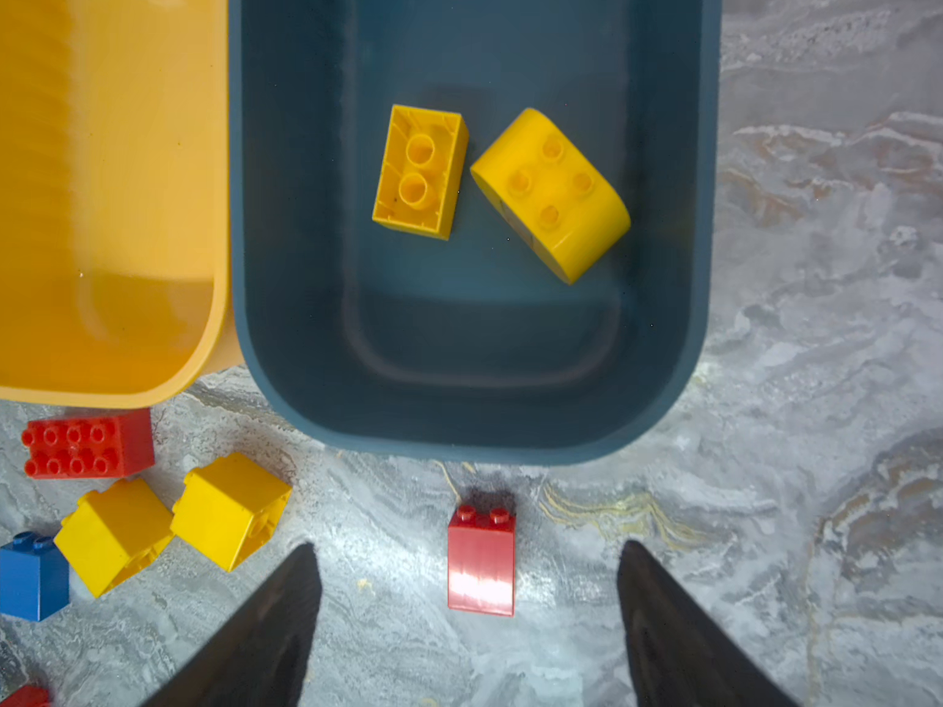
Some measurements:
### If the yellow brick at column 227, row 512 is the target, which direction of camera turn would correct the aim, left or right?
left

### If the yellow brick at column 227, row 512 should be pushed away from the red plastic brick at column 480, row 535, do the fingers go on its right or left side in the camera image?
right

